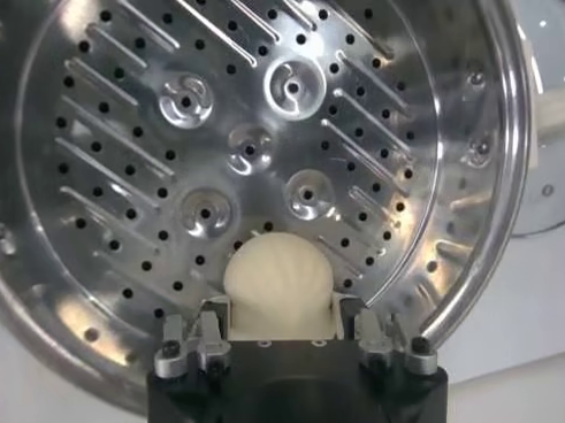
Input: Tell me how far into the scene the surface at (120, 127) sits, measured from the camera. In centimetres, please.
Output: 23.6 cm or so.
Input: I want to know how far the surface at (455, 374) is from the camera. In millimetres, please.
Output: Depth: 480 mm.
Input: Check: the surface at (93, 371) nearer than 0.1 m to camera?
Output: no
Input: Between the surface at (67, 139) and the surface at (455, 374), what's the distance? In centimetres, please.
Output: ~49.9 cm
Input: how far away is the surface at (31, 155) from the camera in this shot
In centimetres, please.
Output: 22.4 cm from the camera.
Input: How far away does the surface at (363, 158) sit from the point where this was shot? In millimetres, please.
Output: Somewhere near 269 mm.
